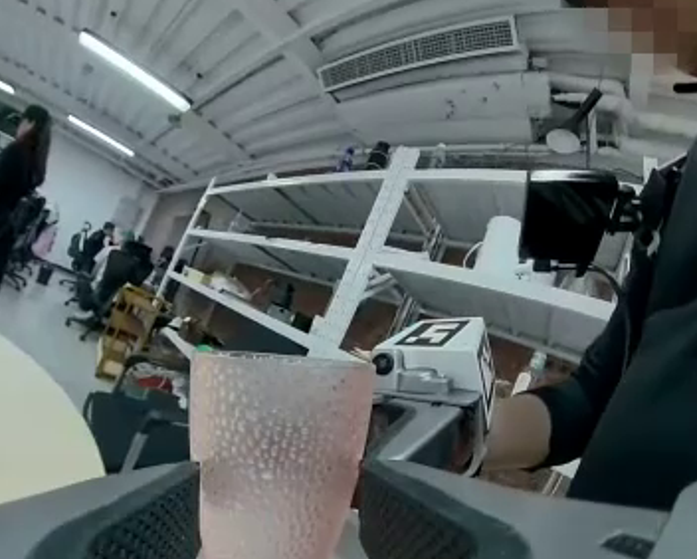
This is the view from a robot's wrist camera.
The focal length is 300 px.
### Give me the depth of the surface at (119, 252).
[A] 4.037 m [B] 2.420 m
B

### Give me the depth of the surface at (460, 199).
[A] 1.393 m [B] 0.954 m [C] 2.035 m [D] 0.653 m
A

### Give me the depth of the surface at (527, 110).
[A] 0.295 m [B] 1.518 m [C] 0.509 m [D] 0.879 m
B

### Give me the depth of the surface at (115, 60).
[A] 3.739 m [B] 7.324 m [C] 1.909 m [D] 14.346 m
C

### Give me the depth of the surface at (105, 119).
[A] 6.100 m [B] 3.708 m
B

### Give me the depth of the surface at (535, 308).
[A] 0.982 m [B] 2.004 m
A

